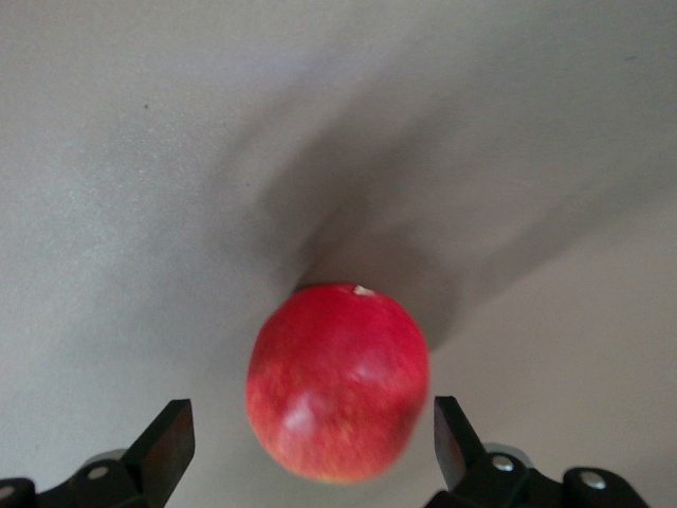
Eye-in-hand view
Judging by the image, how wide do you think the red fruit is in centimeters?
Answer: 6.6
